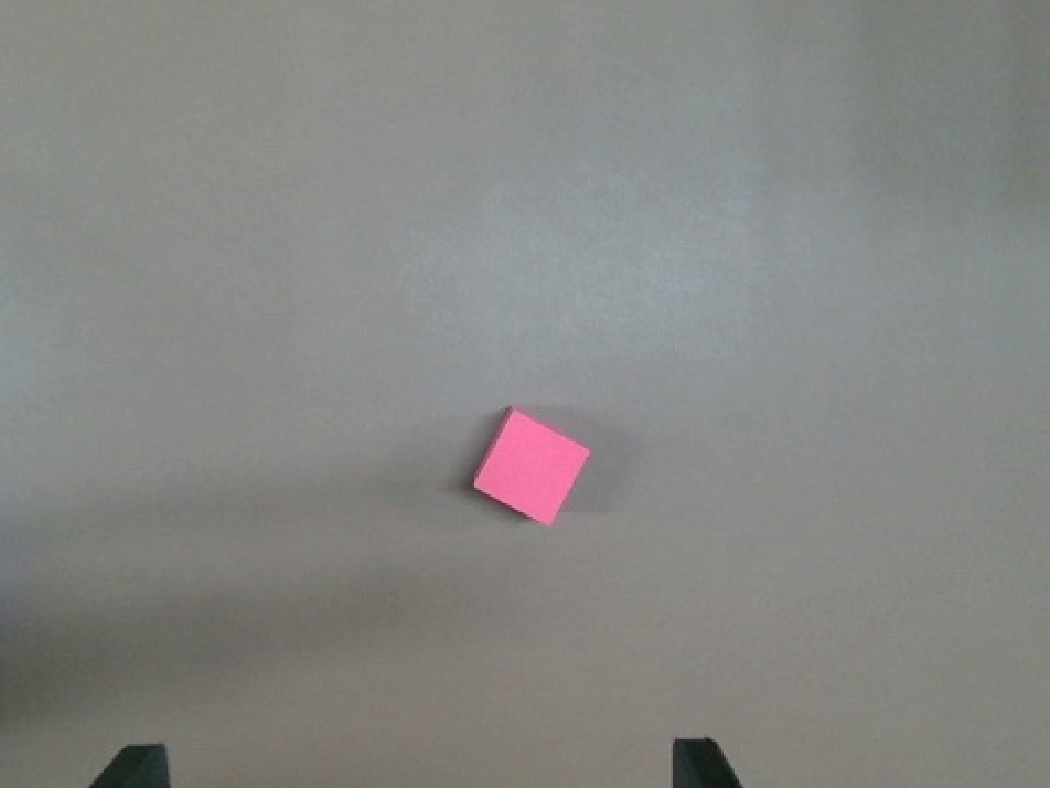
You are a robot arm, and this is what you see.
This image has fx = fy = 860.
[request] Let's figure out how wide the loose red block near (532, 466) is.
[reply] 63 millimetres
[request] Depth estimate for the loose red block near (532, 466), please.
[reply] 584 millimetres
